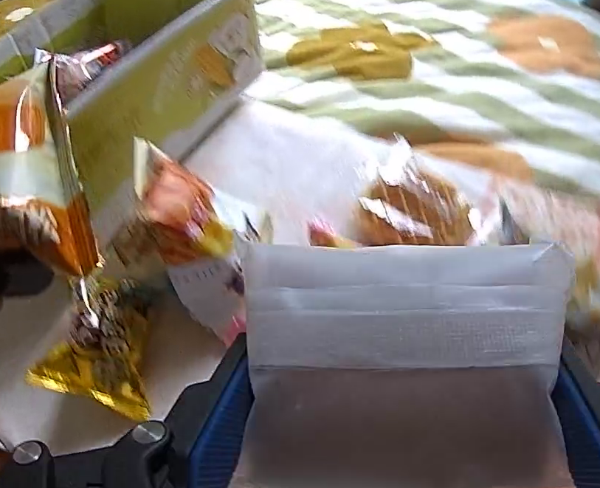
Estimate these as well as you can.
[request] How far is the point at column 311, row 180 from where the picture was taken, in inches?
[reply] about 15.3 inches
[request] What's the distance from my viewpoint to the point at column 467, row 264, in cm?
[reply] about 9.8 centimeters
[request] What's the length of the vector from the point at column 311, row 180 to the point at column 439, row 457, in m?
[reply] about 0.316 meters
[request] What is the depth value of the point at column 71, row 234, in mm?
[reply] about 128 millimeters
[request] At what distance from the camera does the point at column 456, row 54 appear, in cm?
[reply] about 79.5 centimeters
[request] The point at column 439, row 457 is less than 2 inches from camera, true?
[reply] no
